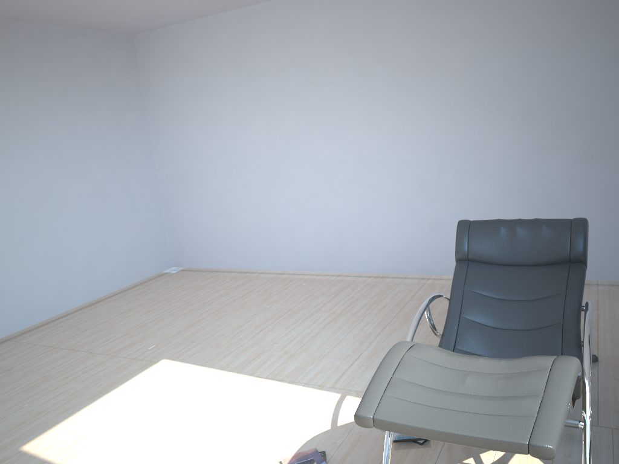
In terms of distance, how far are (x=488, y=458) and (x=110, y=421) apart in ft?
7.29

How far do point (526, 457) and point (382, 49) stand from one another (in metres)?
3.80

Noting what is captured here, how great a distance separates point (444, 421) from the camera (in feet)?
5.61

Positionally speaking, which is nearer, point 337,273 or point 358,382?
point 358,382

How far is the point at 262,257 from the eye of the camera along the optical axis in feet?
20.7

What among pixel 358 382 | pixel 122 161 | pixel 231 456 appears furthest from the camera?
pixel 122 161

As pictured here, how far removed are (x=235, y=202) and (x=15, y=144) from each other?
232 cm

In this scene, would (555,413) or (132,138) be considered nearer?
(555,413)

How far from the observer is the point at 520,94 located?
4636 mm

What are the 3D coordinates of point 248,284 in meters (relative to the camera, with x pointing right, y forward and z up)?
(-0.68, 5.94, -0.59)

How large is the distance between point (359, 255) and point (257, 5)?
9.31 feet

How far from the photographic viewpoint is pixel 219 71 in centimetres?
600

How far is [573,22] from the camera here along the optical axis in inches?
171

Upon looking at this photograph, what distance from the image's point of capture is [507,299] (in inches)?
118

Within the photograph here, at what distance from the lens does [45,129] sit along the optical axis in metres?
5.40

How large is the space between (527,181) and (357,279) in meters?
1.94

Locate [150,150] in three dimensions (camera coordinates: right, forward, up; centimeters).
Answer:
(-197, 666, 101)

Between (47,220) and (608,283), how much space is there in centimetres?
532

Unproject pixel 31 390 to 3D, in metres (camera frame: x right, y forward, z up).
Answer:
(-2.02, 3.89, -1.15)

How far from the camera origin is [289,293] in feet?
17.8

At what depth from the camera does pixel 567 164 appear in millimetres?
4587

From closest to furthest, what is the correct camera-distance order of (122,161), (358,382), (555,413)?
(555,413), (358,382), (122,161)

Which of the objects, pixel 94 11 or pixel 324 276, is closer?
pixel 94 11
